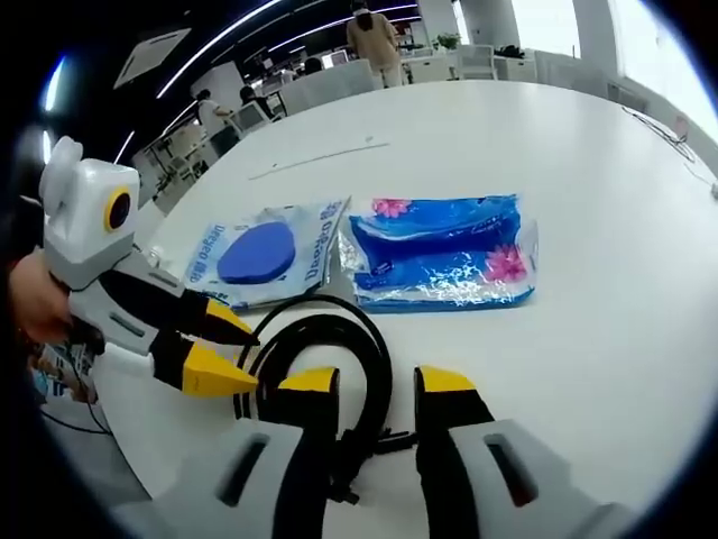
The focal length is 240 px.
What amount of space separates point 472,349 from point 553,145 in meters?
0.335

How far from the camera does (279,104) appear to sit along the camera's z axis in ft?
9.032

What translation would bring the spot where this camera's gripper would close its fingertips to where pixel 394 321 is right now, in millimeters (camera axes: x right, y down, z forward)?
(4, -15, 27)

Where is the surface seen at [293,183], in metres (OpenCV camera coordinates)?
(-0.121, -0.120, 0.338)

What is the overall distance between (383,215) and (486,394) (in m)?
0.162

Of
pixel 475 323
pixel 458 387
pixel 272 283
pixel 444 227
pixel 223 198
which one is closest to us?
pixel 458 387

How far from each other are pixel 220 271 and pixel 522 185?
0.345 metres

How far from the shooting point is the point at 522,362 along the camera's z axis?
0.112 m

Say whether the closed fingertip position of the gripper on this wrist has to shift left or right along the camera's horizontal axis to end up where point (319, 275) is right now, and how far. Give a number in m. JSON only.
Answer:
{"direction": "left", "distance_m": 0.049}

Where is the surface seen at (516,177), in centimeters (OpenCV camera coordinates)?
(16.2, -9.3, 21.7)

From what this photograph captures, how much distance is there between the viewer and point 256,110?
6.745 ft

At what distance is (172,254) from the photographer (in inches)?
13.53

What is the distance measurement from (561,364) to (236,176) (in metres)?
0.648

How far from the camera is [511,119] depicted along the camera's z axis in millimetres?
326

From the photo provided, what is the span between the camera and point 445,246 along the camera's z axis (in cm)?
16.2

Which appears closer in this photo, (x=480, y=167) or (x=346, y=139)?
(x=480, y=167)

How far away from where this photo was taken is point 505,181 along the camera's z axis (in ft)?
0.714

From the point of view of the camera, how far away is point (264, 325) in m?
0.172

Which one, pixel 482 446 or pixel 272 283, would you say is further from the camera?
pixel 272 283

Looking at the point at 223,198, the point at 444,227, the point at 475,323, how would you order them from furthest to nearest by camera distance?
1. the point at 223,198
2. the point at 444,227
3. the point at 475,323

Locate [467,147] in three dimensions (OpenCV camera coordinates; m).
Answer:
(0.131, -0.157, 0.280)

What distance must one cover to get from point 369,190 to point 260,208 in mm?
172

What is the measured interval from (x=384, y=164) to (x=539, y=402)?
12.02 inches

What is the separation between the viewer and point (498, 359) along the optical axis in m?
0.119

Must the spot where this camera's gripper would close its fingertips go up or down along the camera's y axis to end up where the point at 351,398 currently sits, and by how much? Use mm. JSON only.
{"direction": "down", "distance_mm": 28}

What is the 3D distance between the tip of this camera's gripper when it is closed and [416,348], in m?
0.020

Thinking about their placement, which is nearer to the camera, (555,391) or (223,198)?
(555,391)
